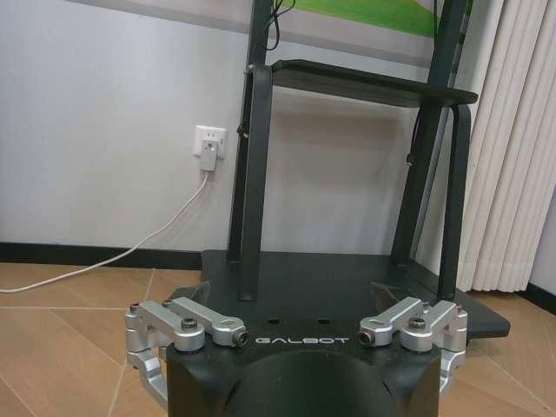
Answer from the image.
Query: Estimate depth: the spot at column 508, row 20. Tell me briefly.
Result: Around 91.8 cm.
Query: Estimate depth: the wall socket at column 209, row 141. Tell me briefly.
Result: Around 94.9 cm.
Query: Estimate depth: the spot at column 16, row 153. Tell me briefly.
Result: Around 89.0 cm.
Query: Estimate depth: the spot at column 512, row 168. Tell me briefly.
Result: Around 102.7 cm.
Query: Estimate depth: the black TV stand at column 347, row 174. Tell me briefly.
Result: Around 109.0 cm.
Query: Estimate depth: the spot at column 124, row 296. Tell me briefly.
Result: Around 85.9 cm.
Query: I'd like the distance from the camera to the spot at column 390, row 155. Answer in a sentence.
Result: The spot at column 390, row 155 sits about 110.4 cm away.
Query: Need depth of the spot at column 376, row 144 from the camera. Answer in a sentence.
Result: It's roughly 108.4 cm from the lens.
